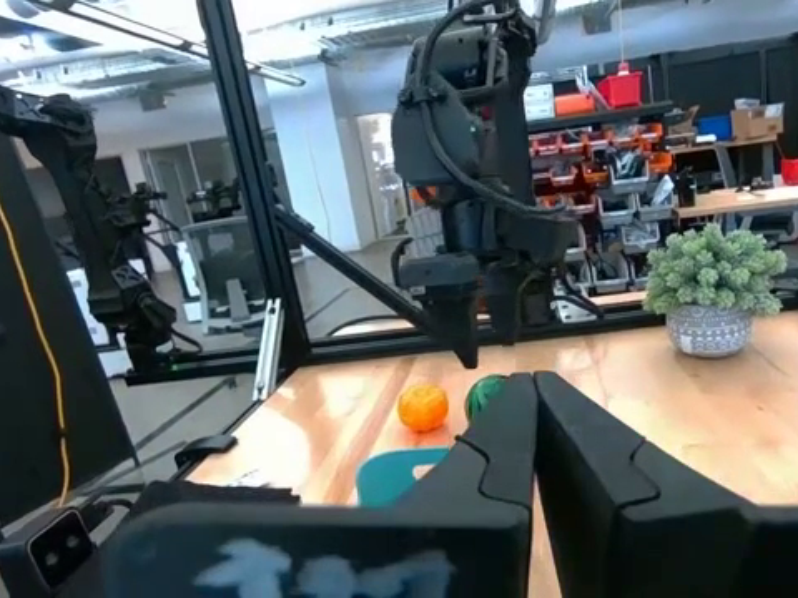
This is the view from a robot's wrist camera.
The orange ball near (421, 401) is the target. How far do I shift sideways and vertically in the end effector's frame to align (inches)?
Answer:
2.7 inches left and 8.8 inches down
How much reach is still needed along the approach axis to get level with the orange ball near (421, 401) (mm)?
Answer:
roughly 368 millimeters
